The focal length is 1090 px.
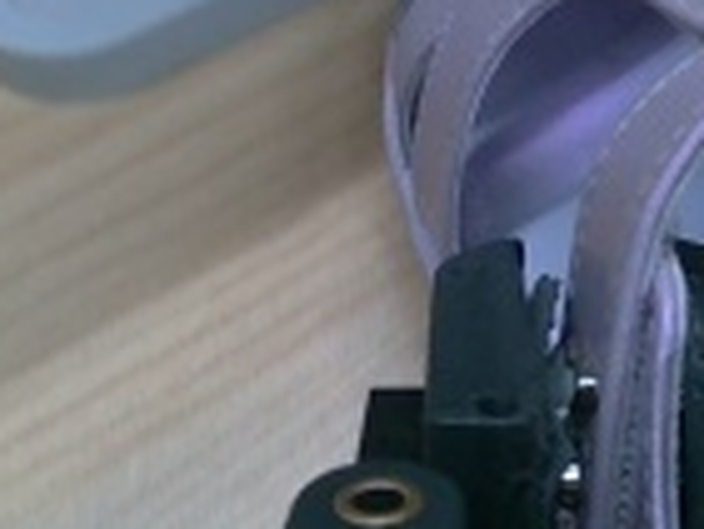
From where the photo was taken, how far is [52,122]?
0.195 m

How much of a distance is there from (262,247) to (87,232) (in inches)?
1.13

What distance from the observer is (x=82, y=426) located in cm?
16.4

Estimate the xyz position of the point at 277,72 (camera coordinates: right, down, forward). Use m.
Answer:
(-0.013, -0.035, 0.198)

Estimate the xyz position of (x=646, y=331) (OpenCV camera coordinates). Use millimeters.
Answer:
(22, 5, 78)

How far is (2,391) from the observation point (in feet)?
0.551

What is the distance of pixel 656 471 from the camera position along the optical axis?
7.6cm

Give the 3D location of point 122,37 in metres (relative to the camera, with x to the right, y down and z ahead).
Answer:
(-0.038, -0.038, 0.189)

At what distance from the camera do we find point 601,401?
0.079 metres

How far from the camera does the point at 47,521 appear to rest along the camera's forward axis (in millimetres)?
157

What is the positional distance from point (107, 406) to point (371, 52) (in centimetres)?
7.9

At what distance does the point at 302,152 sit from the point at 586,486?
0.116 meters

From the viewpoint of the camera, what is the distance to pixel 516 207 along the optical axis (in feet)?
0.470

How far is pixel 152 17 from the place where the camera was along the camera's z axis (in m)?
0.191

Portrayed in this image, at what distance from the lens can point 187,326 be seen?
0.562 ft
